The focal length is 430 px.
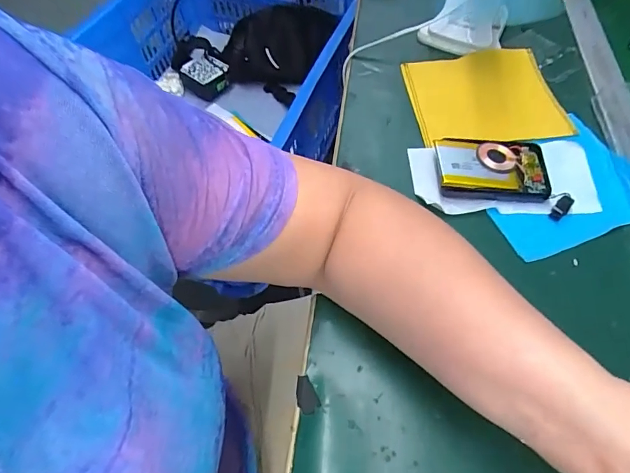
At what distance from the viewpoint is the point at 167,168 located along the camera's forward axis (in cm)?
21.2

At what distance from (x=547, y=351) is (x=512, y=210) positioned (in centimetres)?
22.3

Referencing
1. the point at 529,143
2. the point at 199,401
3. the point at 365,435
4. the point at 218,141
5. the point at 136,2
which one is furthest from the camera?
the point at 136,2

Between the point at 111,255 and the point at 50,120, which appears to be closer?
the point at 50,120

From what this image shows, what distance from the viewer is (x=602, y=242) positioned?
373 millimetres

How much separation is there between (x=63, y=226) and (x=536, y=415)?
232mm

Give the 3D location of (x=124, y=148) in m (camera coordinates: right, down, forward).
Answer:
(-0.081, -0.038, 0.191)

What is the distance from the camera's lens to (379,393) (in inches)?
12.46

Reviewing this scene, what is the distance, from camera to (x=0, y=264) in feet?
0.536

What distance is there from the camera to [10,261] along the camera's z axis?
0.165 meters

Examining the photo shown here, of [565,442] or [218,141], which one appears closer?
[565,442]

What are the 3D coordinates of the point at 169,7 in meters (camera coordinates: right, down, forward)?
(-0.278, -0.442, 0.851)

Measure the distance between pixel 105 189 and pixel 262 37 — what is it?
81.8 centimetres

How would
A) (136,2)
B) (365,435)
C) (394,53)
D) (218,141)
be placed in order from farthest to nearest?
1. (136,2)
2. (394,53)
3. (365,435)
4. (218,141)

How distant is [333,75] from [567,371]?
591mm

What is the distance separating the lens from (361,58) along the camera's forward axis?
1.768 feet

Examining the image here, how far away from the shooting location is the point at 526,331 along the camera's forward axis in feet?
0.711

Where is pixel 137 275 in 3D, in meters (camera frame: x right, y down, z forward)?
(-0.083, 0.018, 0.210)

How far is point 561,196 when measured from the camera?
391mm

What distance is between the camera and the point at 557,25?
57.0cm

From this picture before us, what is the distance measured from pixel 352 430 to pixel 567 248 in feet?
0.827

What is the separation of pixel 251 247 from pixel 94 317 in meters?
0.097
